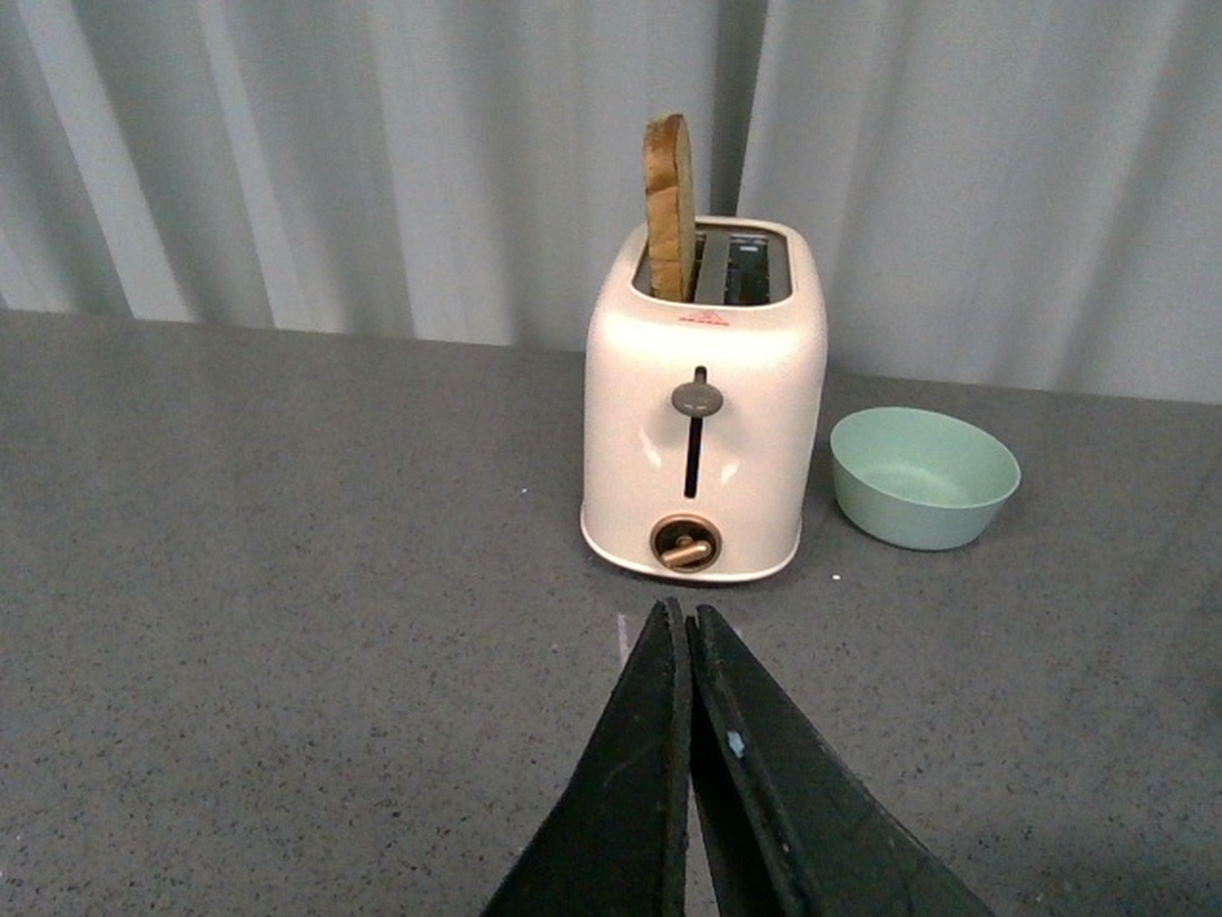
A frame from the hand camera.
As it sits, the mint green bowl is 5 centimetres tall.
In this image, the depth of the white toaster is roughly 34 centimetres.
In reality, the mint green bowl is 11 centimetres wide.
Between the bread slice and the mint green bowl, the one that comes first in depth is the bread slice.
